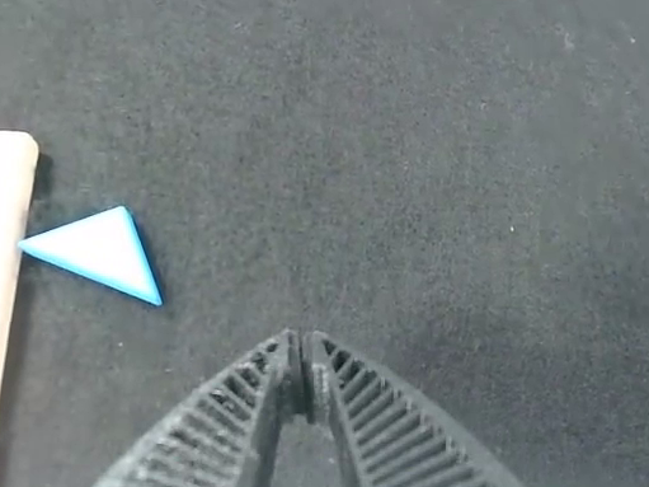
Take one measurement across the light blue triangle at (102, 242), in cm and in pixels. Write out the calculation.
Actual size ≈ 2.4 cm
Endpoints: (89, 278), (117, 206)
Size in the image = √((117 − 89)² + (278 − 206)²) = 77 px
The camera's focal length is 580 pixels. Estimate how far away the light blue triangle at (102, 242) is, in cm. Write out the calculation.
Distance from the camera = focal length × actual size / size in the image = 580 × 2.4 / 77 = 18.1 cm
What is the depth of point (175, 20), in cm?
21.9
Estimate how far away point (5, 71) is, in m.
0.21
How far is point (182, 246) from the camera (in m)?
0.19
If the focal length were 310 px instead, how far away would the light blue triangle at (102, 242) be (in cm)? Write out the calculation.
Distance from the camera = focal length × actual size / size in the image = 310 × 2.4 / 77 = 9.7 cm
